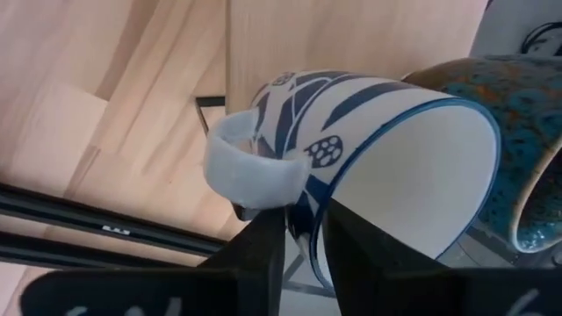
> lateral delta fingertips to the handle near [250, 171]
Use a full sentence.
In the left-right direction, the handle near [250, 171] is displaced from the claw by 2.0 cm to the left.
